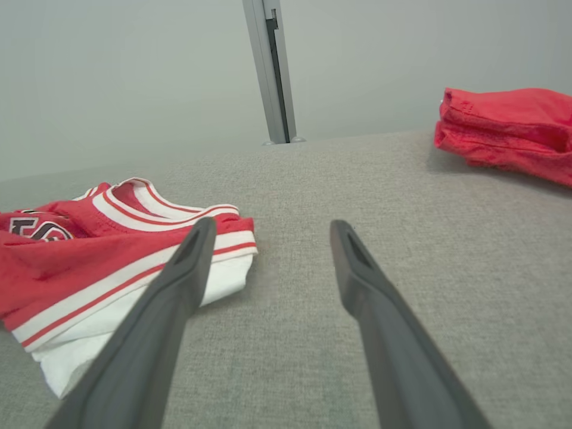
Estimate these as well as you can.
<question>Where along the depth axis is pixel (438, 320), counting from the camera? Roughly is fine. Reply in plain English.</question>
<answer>The photo places pixel (438, 320) at a depth of 6 inches.</answer>
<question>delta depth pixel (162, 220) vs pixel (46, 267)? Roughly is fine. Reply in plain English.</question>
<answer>From the viewpoint, pixel (162, 220) is farther than pixel (46, 267) by approximately 2 inches.</answer>
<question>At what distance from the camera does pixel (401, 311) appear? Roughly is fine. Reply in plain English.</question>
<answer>Pixel (401, 311) lies at roughly 3 inches from the camera.</answer>
